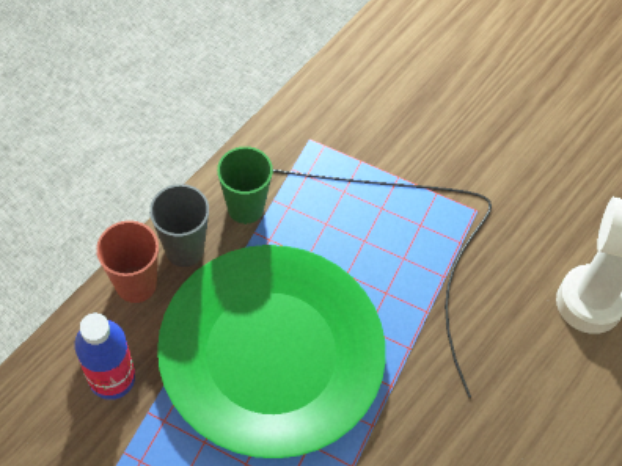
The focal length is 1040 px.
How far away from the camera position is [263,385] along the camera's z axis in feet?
3.944

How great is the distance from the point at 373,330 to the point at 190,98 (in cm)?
135.1

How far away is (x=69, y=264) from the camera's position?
2.230 m

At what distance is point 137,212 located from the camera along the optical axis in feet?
7.539

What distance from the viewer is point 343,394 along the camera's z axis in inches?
47.03

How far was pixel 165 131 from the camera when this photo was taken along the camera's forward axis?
2.404m

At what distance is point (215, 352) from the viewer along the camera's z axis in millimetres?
1218

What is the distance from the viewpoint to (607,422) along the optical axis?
3.961 feet

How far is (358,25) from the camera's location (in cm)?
146.5

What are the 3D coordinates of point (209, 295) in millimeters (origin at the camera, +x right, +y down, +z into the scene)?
(-122, 76, 1244)

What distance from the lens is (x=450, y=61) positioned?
144.1 cm

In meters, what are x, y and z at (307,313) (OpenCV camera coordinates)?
(-0.006, 0.096, 1.248)

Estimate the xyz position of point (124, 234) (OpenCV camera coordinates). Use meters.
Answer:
(-0.219, 0.002, 1.208)

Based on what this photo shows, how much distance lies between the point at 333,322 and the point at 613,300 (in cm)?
31.9
